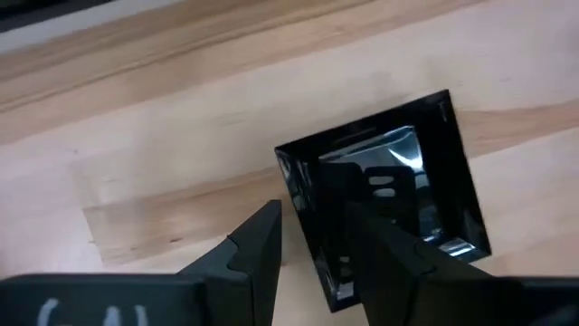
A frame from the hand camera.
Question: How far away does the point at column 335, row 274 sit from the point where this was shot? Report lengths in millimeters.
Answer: 103 millimeters

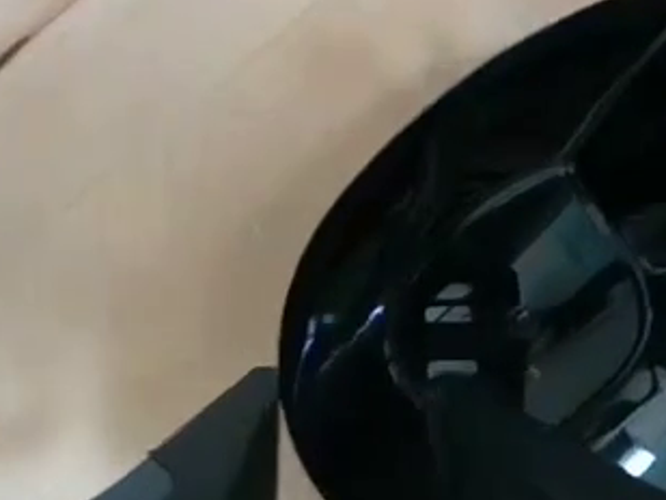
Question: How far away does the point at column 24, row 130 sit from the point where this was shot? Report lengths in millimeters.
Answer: 107 millimeters

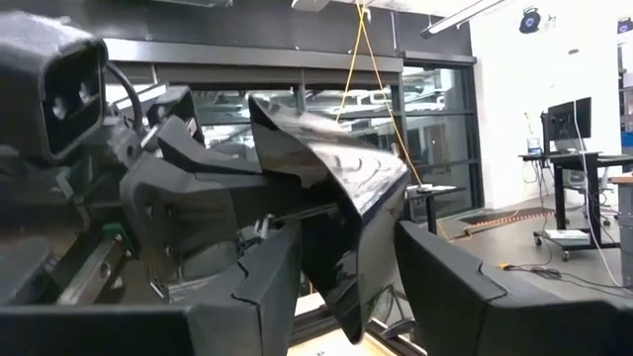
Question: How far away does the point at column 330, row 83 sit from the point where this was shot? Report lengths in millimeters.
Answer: 3800 millimeters

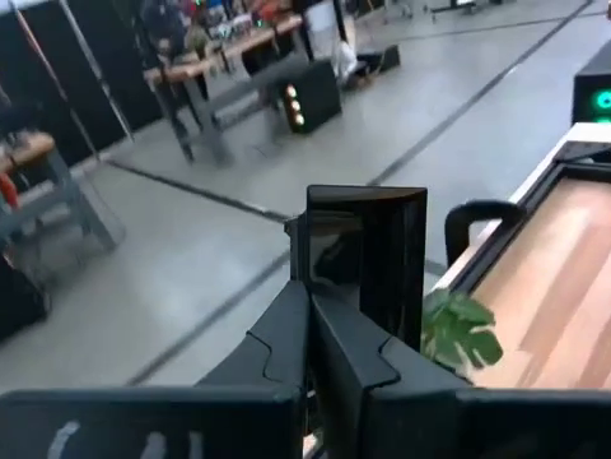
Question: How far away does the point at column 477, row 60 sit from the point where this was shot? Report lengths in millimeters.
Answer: 3839 millimeters

